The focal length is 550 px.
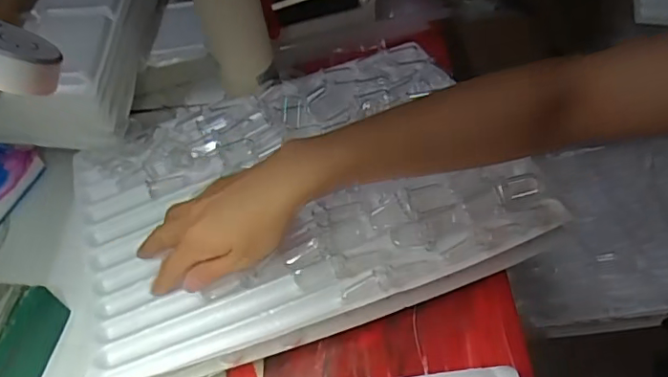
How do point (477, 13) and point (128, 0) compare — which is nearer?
point (128, 0)

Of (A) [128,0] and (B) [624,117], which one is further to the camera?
(A) [128,0]

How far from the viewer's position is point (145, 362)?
390mm

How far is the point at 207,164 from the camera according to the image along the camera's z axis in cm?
52.7

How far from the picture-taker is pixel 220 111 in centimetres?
58.0

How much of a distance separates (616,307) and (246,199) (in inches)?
23.24

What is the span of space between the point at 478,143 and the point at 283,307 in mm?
188

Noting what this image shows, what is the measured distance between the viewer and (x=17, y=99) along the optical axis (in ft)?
1.717

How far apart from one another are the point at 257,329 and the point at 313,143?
0.141 m

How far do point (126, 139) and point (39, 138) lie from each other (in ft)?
0.264

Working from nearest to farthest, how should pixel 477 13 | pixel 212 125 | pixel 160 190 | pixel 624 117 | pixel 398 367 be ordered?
pixel 624 117 < pixel 398 367 < pixel 160 190 < pixel 212 125 < pixel 477 13

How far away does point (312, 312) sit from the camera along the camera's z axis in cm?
40.1

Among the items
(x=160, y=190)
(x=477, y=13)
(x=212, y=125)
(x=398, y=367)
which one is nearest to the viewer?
(x=398, y=367)

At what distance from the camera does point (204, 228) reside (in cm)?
39.5

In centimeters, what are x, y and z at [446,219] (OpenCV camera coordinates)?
(9.7, 2.7, 46.0)

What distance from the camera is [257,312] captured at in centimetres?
41.1

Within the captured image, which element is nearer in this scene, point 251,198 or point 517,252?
point 251,198

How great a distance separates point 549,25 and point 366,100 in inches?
25.35

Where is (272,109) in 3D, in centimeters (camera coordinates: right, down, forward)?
(-6.1, -7.9, 55.5)

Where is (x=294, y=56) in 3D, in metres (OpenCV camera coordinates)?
(-0.047, -0.160, 0.675)

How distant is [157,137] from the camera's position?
1.862ft

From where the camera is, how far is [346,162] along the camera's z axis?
37.3 centimetres

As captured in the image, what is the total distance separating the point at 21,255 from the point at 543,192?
582 millimetres
